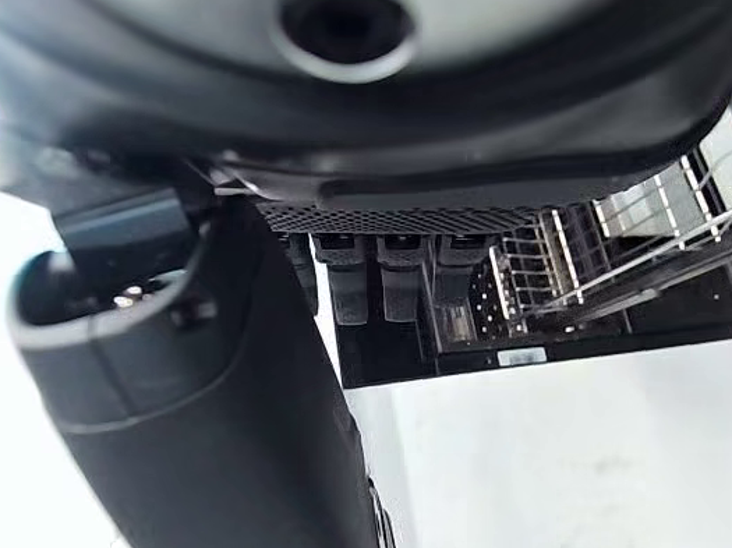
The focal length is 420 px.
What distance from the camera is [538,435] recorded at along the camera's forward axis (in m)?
0.432

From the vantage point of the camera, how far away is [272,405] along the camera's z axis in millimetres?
63

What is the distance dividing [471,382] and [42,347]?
424 mm

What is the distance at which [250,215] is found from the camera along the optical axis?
6.7cm

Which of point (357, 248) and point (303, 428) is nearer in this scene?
point (303, 428)

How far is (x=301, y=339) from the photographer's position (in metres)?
0.071

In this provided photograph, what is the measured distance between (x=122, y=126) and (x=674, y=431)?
0.606 metres

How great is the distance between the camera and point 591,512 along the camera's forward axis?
0.418 meters

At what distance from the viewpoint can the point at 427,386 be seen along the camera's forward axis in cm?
41.8

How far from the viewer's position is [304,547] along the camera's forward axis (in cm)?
6.9

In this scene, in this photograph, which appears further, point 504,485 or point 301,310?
point 504,485

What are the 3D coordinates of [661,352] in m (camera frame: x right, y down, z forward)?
(0.366, 0.097, 0.513)

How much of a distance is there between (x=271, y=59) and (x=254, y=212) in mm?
26

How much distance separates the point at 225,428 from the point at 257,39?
4.9 centimetres

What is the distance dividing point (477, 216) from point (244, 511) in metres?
0.071

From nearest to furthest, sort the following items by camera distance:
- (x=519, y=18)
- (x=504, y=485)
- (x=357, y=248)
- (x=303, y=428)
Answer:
1. (x=519, y=18)
2. (x=303, y=428)
3. (x=357, y=248)
4. (x=504, y=485)

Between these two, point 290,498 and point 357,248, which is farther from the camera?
point 357,248

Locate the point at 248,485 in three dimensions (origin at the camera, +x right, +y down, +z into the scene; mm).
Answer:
(-17, 30, 61)

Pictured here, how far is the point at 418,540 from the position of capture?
0.366 metres

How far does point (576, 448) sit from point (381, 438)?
0.705ft

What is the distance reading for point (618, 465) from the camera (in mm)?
444

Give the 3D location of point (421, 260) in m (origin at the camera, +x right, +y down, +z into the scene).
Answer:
(0.022, -0.005, 0.161)

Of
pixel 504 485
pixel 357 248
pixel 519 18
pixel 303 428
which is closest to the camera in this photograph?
pixel 519 18
